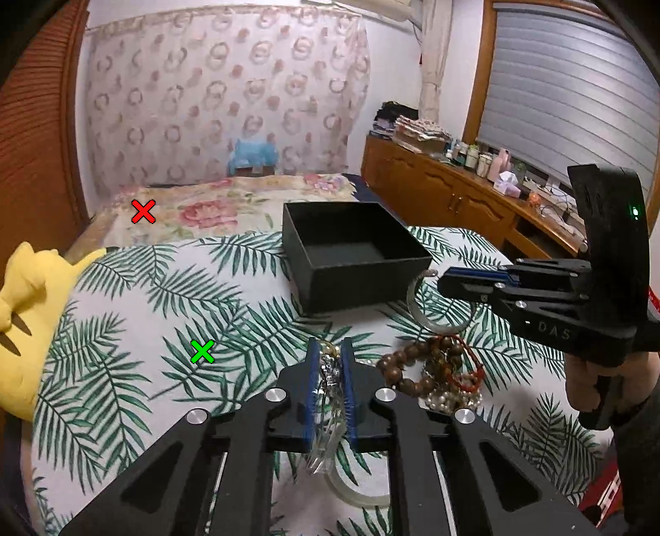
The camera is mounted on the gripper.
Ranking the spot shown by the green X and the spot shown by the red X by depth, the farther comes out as the spot shown by the red X.
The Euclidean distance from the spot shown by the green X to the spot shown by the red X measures 110 cm.
